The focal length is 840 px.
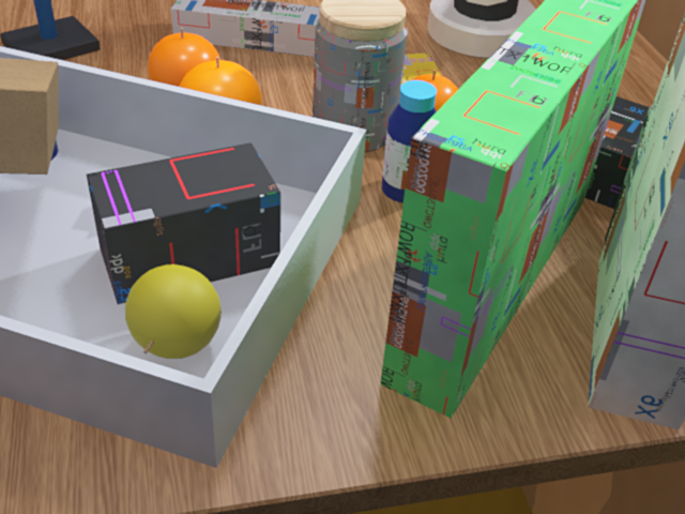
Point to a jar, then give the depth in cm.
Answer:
[359, 64], 73.4 cm

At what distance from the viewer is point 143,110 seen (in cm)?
75.4

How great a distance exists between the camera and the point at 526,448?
557mm

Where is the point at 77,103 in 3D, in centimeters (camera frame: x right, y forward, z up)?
(-24.6, 77.4, 14.3)

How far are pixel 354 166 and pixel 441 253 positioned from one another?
0.722ft

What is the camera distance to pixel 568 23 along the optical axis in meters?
0.566

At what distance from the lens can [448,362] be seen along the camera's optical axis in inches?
21.26

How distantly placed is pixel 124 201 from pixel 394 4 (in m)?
0.311

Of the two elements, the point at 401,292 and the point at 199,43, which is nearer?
the point at 401,292

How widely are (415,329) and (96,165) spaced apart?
1.233 feet

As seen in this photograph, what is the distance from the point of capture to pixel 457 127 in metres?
0.461

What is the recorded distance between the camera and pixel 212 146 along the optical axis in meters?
0.754

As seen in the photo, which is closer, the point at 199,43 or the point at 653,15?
the point at 199,43

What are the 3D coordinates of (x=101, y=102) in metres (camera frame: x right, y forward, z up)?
(-0.221, 0.764, 0.142)

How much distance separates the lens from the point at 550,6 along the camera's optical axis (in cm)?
58.4

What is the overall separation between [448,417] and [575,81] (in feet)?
0.768

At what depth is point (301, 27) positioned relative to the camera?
0.920 m
